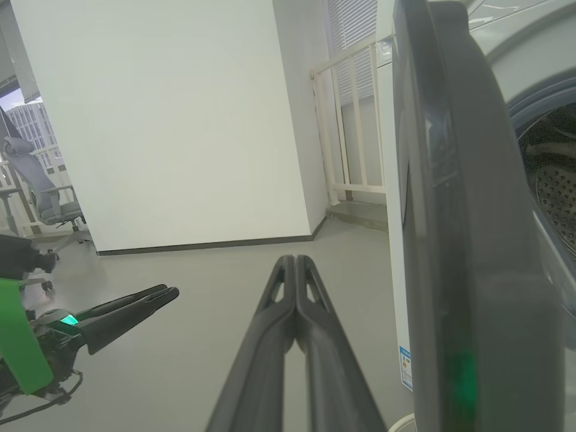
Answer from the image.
Looking through the camera, pixel 196,201 is about 1.98 meters away.
The z-distance from the camera to pixel 213,215 is 1.97 meters.
distance from pixel 503,42 to pixel 264,51 is roughly 1.45 meters
Pixel 264,51 sits 1.54 meters from the camera.
